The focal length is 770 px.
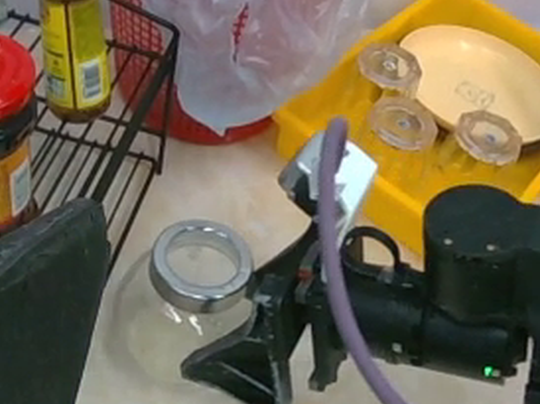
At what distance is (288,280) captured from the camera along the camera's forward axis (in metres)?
0.44

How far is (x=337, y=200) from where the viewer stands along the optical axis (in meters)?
0.44

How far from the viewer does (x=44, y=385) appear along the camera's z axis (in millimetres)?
124

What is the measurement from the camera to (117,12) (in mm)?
640

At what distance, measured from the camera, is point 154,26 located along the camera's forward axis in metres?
0.61

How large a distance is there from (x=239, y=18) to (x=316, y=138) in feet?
0.54

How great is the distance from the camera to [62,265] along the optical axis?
0.13 m

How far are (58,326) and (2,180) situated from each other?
0.984 feet

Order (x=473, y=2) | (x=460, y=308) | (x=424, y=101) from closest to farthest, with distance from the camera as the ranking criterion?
1. (x=460, y=308)
2. (x=424, y=101)
3. (x=473, y=2)

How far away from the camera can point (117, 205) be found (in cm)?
69.0

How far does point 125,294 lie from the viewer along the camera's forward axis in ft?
2.09

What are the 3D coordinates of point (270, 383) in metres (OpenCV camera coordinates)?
(0.001, 0.108, 0.478)

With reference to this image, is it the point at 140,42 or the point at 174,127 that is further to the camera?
the point at 174,127

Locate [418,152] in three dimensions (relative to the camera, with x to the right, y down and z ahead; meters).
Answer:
(0.136, -0.046, 0.698)

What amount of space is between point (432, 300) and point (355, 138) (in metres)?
0.32

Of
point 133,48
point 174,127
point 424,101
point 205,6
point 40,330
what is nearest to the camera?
point 40,330

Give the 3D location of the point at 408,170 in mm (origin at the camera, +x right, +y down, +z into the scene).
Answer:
(131, -30, 718)

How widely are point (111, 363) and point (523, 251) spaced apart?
0.34 m

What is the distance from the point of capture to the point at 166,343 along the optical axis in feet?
2.02

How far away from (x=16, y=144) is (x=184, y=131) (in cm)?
35.1

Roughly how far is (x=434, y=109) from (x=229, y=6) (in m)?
0.35

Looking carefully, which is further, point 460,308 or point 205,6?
point 205,6
